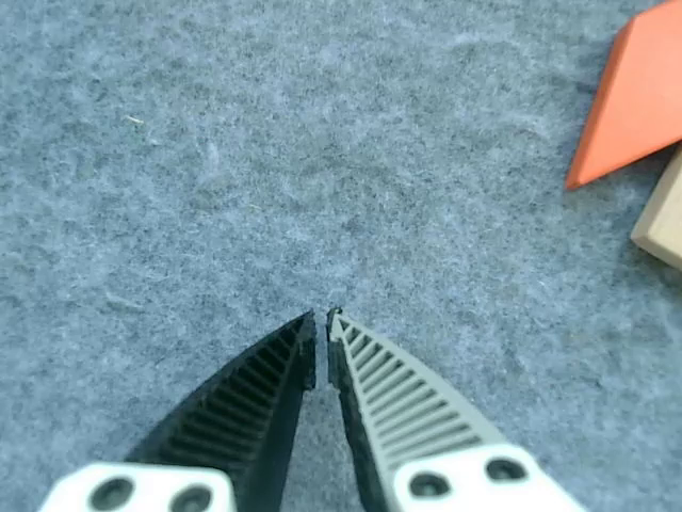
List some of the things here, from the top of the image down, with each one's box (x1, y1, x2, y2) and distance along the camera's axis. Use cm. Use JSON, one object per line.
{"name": "orange block", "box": [566, 0, 682, 188], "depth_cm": 12.6}
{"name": "beige wooden block", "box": [631, 145, 682, 270], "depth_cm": 12.1}

